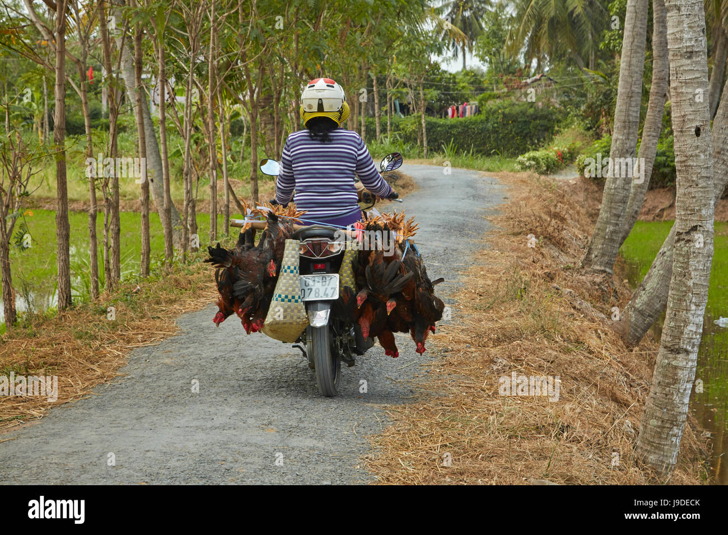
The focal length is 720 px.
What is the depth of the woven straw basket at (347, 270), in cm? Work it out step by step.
Edges: (351, 248), (350, 289)
Actual size ≈ 27.1 cm
Size in pixels = √((351 − 350)² + (289 − 248)²) = 41 px
Depth = focal length × actual size ÷ size in pixels = 720 × 27.1 ÷ 41 = 475.9 cm
